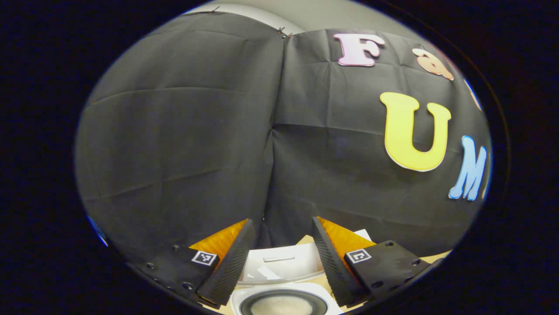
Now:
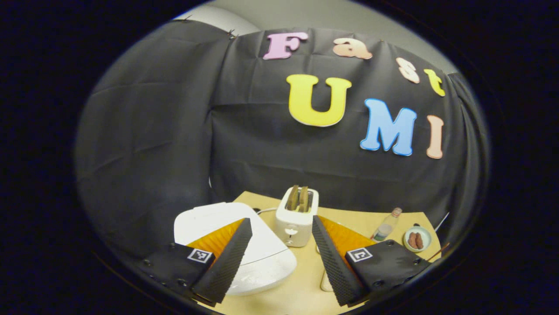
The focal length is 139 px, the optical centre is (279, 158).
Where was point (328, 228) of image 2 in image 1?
on the gripper
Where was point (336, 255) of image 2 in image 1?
on the gripper
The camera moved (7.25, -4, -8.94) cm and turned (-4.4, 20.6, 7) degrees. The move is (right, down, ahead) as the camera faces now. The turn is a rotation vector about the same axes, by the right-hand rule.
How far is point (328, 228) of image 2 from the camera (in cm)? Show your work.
In image 1: it moves with the camera, so can't triangulate
Depth by eye ≈ 11.0 cm
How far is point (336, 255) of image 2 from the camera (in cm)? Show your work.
In image 1: it moves with the camera, so can't triangulate
Depth by eye ≈ 6.6 cm
